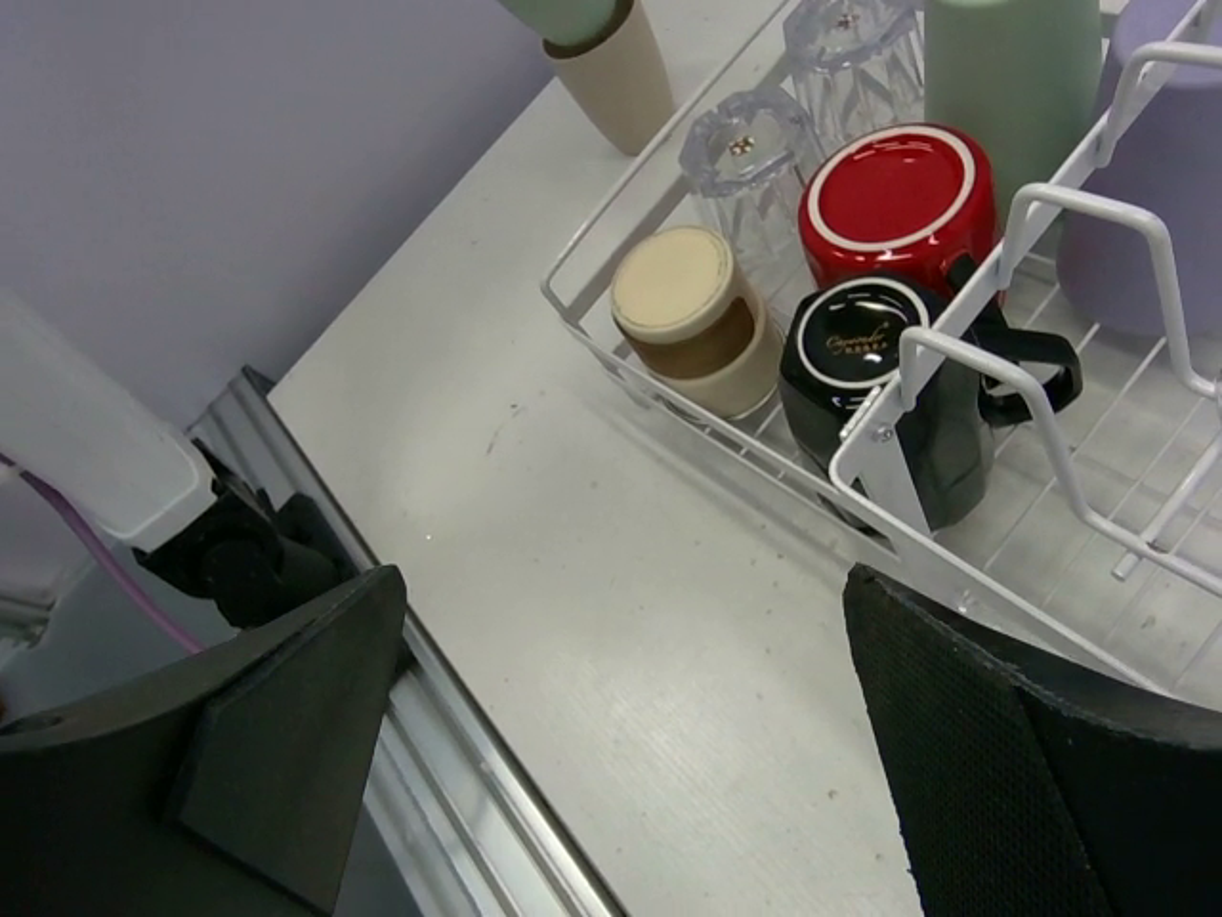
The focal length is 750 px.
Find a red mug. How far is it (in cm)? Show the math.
Pixel: (902, 201)
Opposite edges: (802, 200), (996, 215)
Size in the image = √((996 − 802)² + (215 − 200)²) = 195 px
True size ≈ 8.1 cm
Distance from the camera = focal length × true size / size in the image = 750 × 8.1 / 195 = 31.2 cm
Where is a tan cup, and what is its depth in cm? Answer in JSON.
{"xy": [690, 314], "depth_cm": 34.2}
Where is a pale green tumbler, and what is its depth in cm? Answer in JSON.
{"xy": [1012, 65], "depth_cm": 30.3}
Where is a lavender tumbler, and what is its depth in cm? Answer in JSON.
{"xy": [1165, 170], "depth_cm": 26.4}
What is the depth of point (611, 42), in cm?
50.4
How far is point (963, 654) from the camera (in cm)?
9.4
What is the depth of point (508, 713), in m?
0.449
